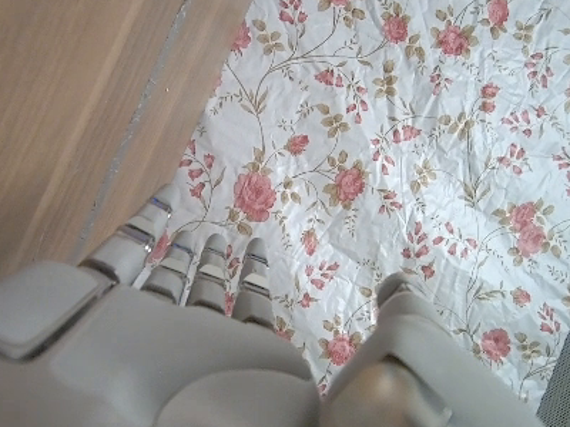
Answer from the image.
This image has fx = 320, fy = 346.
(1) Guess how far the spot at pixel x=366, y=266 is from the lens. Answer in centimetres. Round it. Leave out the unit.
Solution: 63
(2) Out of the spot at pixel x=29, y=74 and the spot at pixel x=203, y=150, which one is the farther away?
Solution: spot at pixel x=203, y=150
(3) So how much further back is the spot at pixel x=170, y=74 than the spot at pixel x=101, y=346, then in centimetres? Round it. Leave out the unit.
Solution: 27
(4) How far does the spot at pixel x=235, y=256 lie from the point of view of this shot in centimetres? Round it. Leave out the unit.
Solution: 57
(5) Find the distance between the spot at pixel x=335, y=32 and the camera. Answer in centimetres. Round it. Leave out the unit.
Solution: 63
